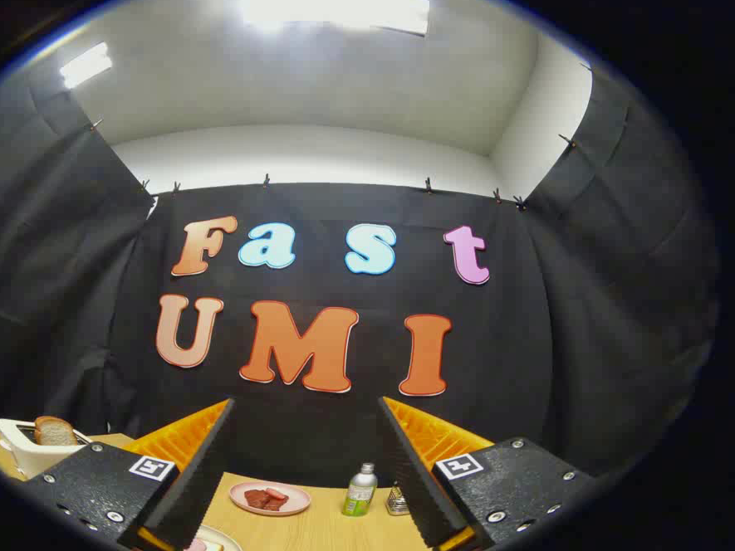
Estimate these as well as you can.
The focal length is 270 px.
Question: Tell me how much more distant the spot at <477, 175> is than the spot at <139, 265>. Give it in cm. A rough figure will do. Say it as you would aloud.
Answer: one hundred thirty-seven centimetres

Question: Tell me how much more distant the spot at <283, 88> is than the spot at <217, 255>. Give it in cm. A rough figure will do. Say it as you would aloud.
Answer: eighty centimetres

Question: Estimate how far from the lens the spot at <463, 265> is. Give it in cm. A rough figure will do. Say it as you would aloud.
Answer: one hundred two centimetres

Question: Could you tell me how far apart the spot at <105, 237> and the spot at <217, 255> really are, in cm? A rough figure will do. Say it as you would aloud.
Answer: sixty-six centimetres

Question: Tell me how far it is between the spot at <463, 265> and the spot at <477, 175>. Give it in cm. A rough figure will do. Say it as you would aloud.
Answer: one hundred eighty-four centimetres

